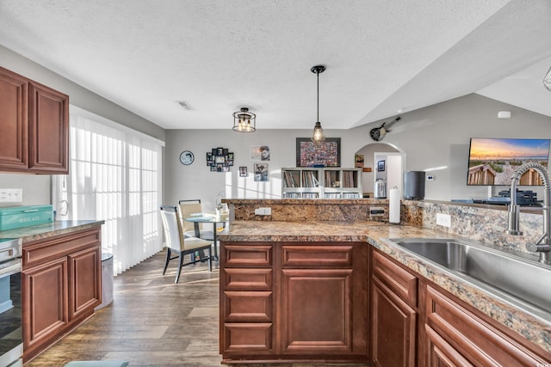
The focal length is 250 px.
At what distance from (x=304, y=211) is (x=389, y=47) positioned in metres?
1.50

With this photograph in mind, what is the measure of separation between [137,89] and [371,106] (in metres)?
3.00

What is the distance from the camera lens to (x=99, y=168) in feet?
10.1

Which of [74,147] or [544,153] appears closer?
[74,147]

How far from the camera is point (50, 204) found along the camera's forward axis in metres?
2.33

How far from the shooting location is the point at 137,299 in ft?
8.72

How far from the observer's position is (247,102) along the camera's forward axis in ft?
11.1

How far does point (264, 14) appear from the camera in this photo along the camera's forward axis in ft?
5.22

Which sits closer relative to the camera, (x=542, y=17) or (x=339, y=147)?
(x=542, y=17)

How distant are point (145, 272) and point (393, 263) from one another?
338 cm

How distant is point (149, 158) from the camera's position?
171 inches

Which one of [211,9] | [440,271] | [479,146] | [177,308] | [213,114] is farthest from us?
[479,146]

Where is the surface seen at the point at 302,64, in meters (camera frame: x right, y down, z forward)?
(0.25, -1.09, 2.28)

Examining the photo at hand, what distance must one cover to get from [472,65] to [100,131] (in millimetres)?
4300

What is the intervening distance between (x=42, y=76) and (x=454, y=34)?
11.4 ft

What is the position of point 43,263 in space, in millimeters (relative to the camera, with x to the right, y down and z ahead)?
(-1642, 566, 1763)

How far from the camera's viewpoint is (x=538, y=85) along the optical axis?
3.86 metres

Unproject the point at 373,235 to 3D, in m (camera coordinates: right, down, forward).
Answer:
(0.63, 0.34, 1.59)

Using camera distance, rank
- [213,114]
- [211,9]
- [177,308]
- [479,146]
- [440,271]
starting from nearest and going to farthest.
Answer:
[440,271], [211,9], [177,308], [213,114], [479,146]

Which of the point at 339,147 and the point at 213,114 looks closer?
the point at 213,114

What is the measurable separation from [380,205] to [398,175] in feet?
19.8

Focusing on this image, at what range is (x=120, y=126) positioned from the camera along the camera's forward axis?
3398 millimetres

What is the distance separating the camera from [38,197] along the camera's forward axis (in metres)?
2.24
